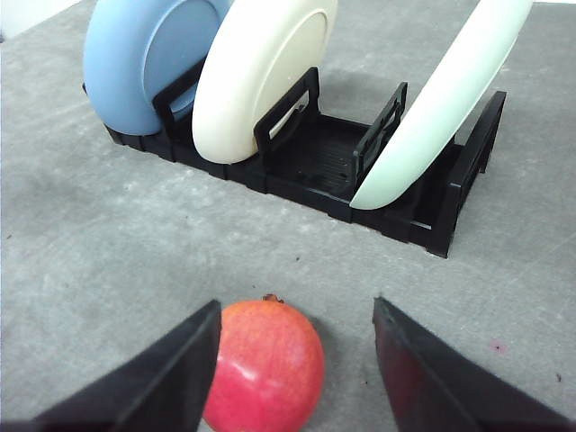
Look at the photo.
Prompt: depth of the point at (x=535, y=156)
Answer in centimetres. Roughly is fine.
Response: 38 centimetres

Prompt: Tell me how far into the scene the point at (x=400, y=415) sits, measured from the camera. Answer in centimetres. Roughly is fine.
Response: 10 centimetres

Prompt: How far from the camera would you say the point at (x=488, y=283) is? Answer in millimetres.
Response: 303 millimetres

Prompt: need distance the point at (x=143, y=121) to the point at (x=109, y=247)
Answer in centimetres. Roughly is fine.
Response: 13 centimetres

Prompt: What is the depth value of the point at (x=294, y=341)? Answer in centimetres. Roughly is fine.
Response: 23 centimetres

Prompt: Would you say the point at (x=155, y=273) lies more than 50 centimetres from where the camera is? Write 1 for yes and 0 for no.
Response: 0

